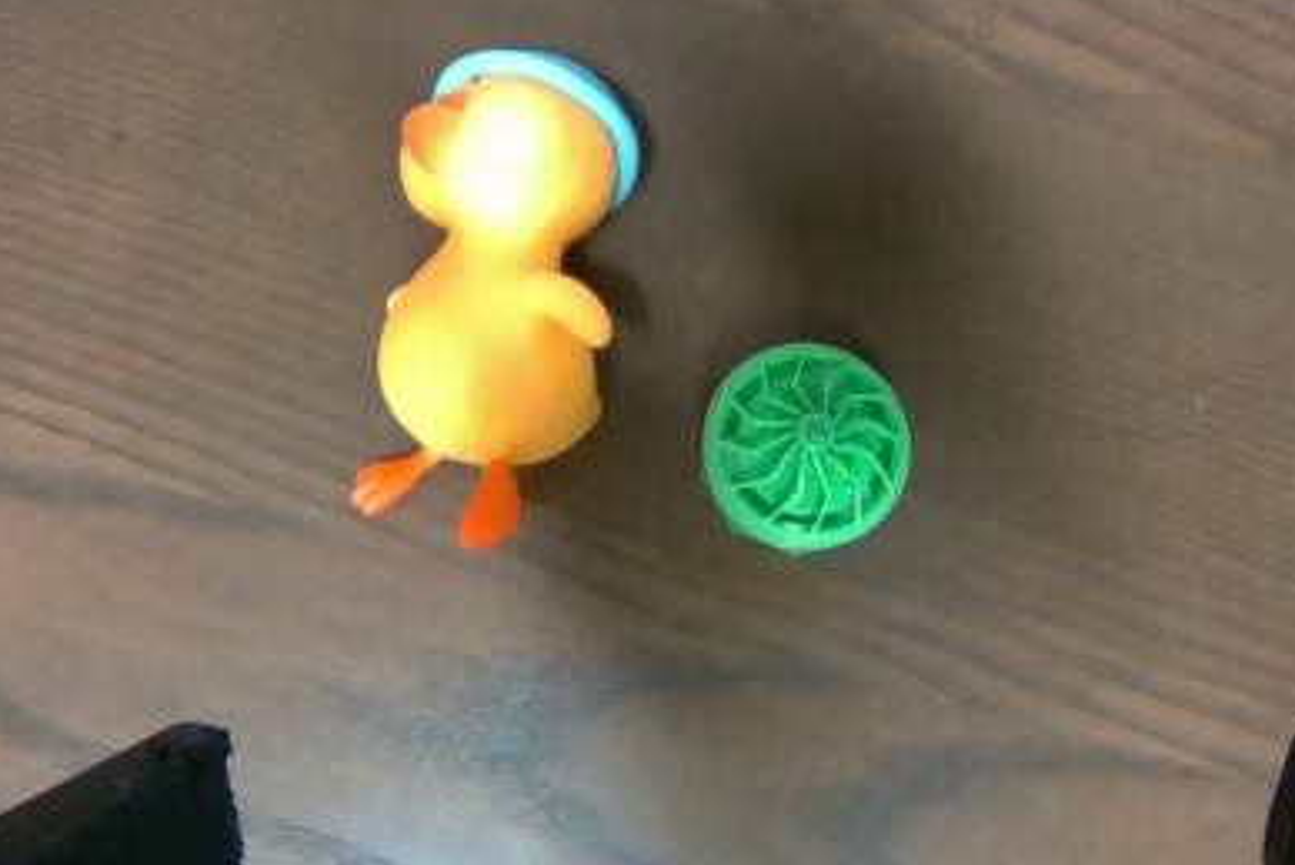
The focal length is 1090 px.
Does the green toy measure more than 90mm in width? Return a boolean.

False

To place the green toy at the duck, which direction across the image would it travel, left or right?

Left.

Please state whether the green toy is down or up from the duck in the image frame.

Down.

